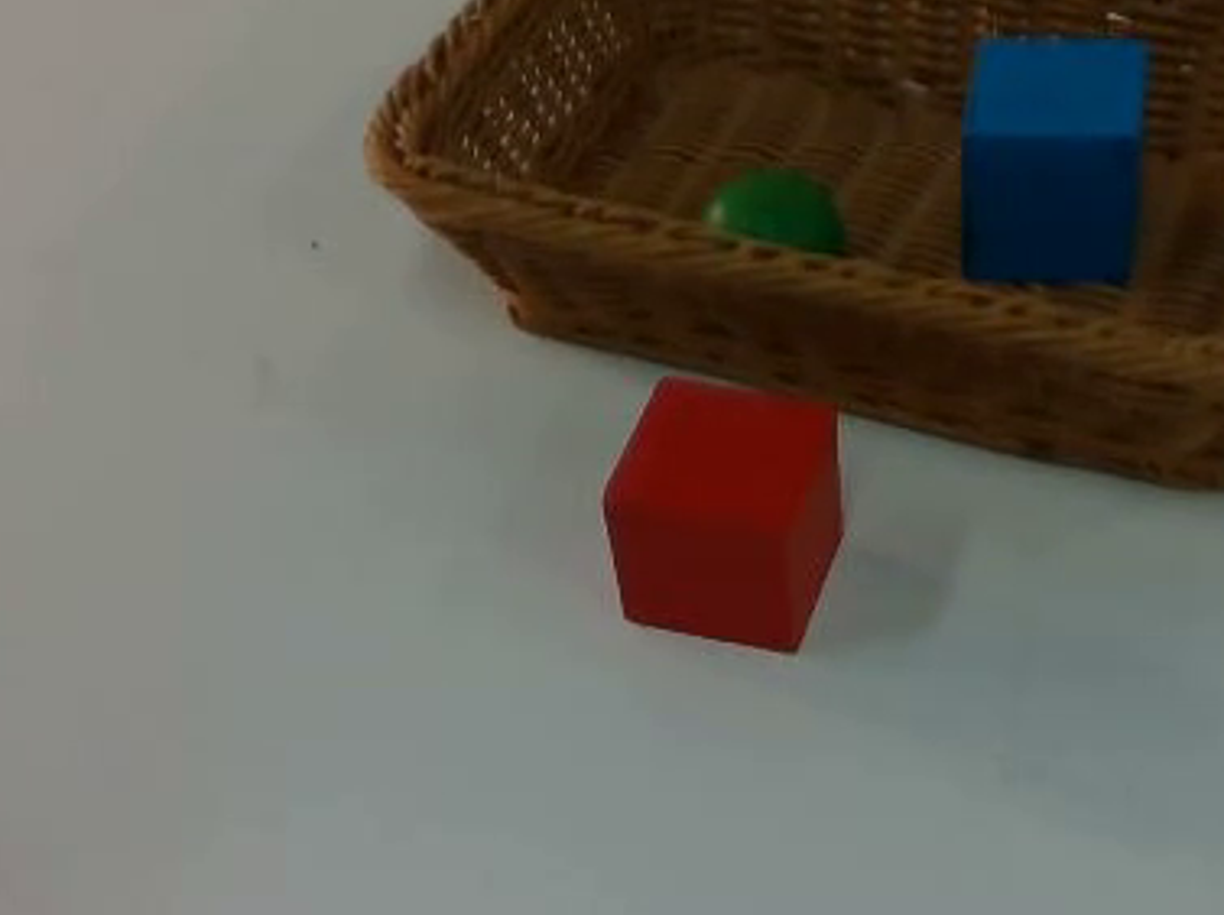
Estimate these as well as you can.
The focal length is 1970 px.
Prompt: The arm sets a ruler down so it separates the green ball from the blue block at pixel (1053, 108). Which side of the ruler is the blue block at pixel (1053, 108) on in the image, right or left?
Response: right

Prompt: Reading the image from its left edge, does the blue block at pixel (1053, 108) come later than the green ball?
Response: yes

